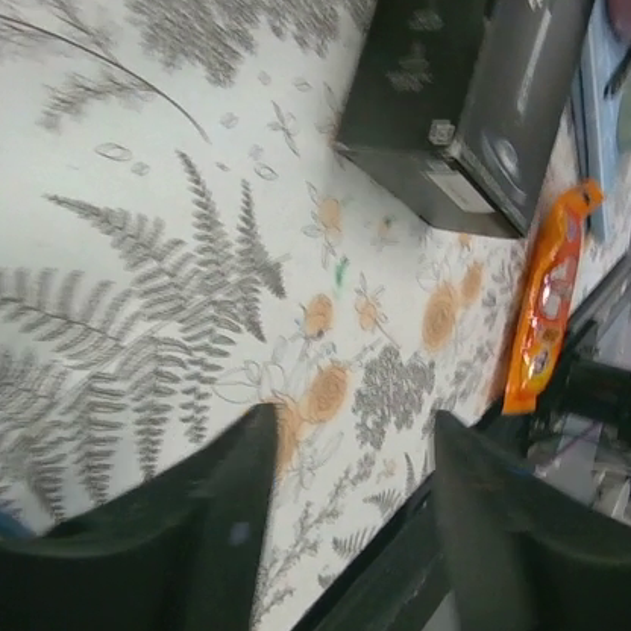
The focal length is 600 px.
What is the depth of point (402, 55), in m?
0.225
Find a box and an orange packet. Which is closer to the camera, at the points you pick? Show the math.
Box: pixel (469, 61), depth ≈ 21.0 cm
Orange packet: pixel (540, 331), depth ≈ 45.1 cm
Comparison: 21.0 < 45.1
Closer: box
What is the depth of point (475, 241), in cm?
36.8
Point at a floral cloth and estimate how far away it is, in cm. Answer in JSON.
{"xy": [135, 251], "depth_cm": 17.6}
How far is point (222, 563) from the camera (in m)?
0.093
